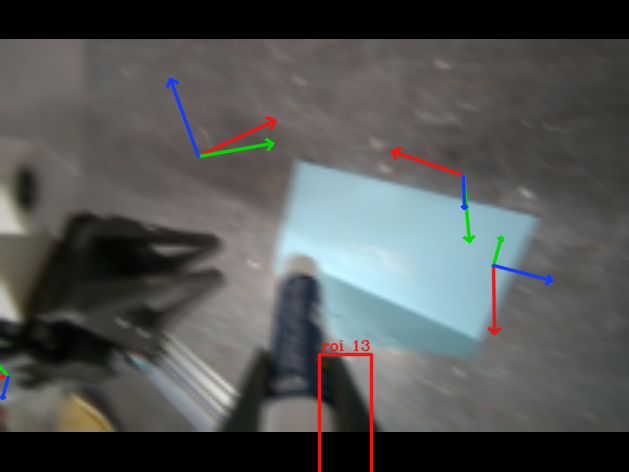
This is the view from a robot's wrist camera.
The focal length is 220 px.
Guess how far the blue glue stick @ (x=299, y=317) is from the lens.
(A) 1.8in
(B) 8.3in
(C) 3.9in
C
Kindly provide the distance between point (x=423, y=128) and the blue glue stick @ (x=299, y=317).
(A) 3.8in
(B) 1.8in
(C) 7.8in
C
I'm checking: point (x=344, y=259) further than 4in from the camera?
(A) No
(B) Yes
B
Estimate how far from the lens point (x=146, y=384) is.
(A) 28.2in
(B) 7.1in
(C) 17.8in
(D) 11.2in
C
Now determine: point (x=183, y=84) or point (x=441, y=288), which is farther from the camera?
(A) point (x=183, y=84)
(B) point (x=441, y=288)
A
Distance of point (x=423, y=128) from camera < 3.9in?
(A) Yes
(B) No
B
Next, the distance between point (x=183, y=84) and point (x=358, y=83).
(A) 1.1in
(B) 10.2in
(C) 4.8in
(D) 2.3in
B
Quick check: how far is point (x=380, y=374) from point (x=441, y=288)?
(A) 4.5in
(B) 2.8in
A
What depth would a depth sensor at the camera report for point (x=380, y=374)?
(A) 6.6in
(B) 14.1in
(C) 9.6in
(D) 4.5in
C
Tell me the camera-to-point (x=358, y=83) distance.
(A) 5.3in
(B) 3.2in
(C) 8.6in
C
